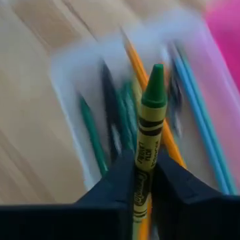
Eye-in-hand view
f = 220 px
Query: vertical offset of the green crayon at 149,133 from the tool axis in the end effector's frame?
Result: up: 26 mm
